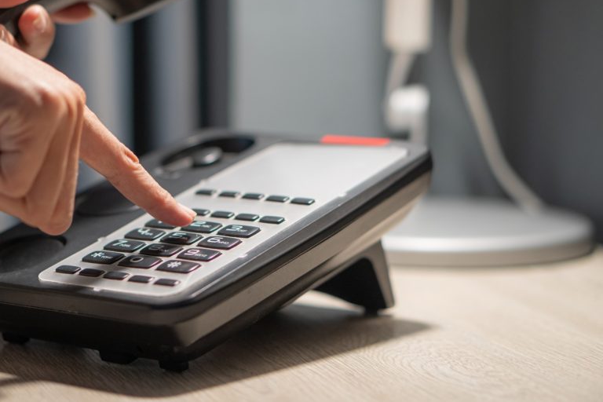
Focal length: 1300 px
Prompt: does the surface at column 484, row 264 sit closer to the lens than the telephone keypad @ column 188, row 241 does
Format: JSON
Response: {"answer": false}

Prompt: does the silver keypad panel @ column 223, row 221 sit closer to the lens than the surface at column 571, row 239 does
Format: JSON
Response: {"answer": true}

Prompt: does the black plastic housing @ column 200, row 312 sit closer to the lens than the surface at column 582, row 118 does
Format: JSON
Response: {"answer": true}

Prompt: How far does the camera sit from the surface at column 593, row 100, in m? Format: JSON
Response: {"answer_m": 0.857}

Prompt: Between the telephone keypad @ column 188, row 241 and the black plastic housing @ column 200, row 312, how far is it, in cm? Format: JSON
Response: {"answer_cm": 5.4}

